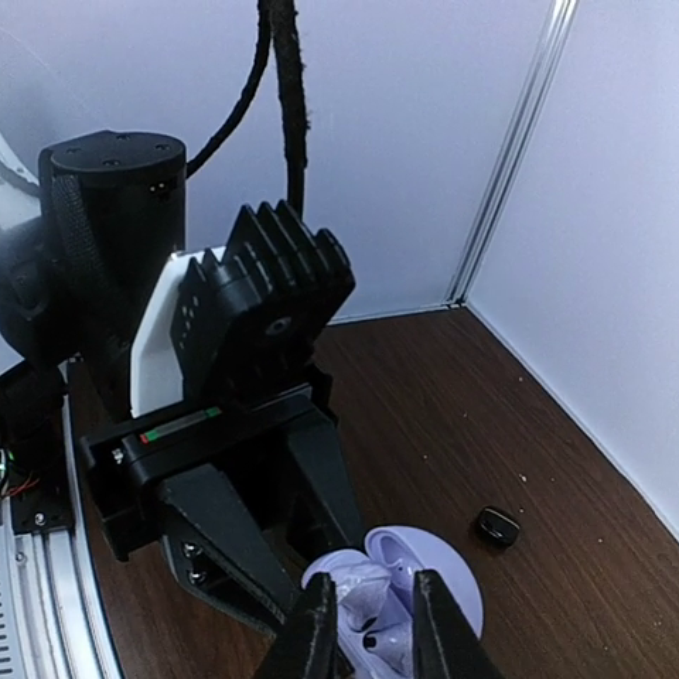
How far is the charging case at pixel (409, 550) laterally from where the fingertips are, in m?
0.010 right
Is the charging case beyond where the jaws end up after a 0.01 meters advance along their pointing direction? Answer yes or no.
Yes.
